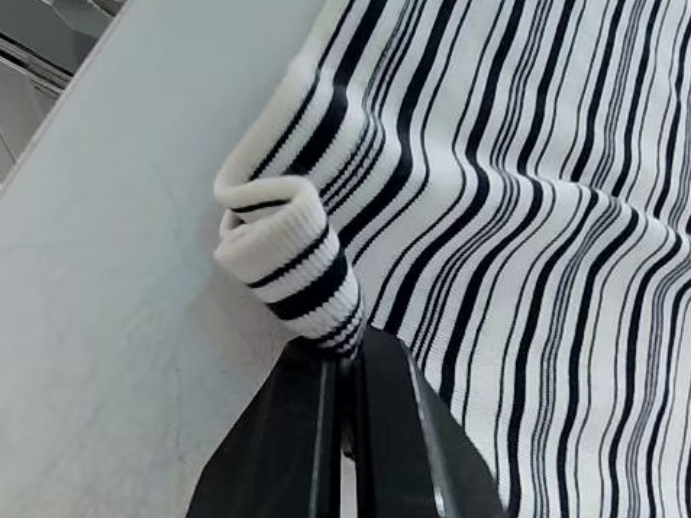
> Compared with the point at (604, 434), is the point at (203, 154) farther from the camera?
No
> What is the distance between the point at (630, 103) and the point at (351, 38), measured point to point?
107 millimetres
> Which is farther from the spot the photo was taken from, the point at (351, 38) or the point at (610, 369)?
The point at (610, 369)
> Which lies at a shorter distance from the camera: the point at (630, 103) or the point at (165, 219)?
The point at (165, 219)
